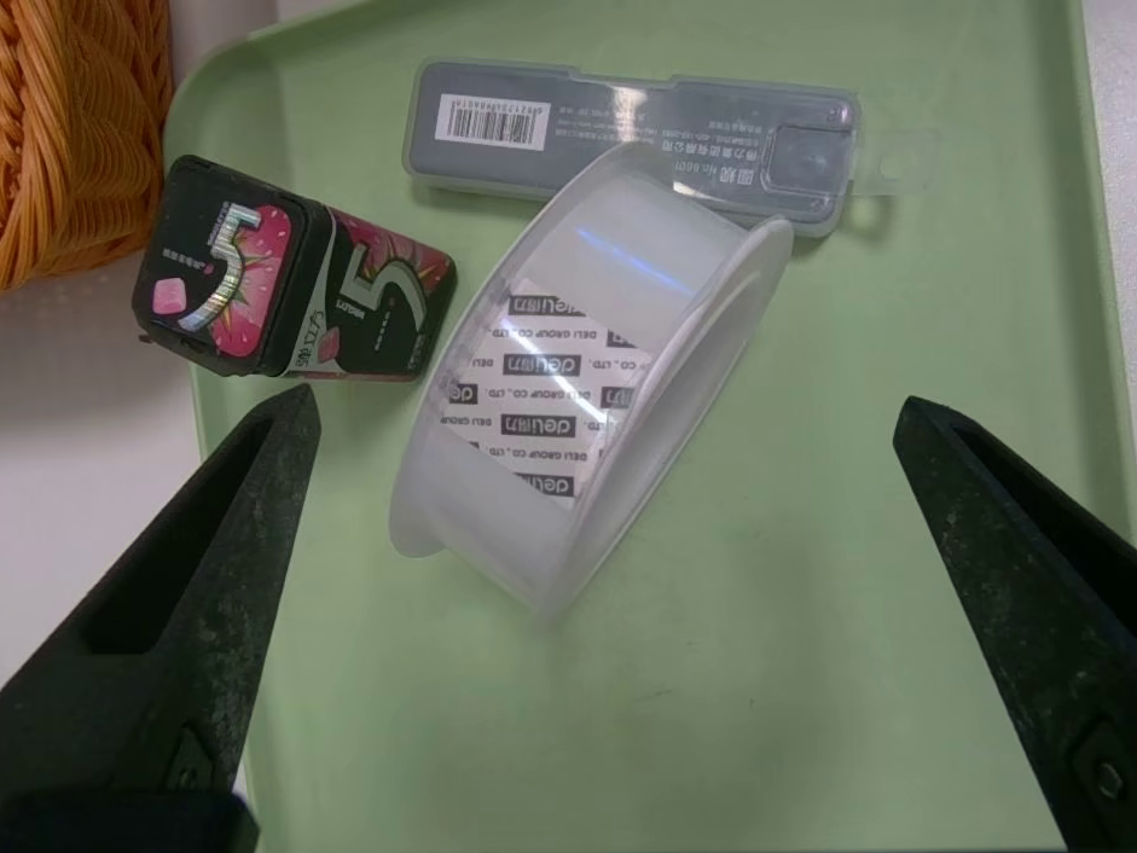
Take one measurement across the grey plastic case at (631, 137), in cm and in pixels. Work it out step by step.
Physical size ≈ 12.5 cm
Endpoints: (412, 108), (851, 166)
Size in the image = √((851 − 412)² + (166 − 108)²) = 443 px
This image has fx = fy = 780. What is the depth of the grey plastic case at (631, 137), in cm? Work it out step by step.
Distance = focal length × physical size ÷ size in the image = 780 × 12.5 ÷ 443 = 22.0 cm
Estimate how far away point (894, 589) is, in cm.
20.9
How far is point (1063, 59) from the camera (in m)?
0.19
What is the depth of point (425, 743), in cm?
25.9
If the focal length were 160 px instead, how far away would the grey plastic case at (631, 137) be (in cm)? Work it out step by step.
Distance = focal length × physical size ÷ size in the image = 160 × 12.5 ÷ 443 = 4.5 cm
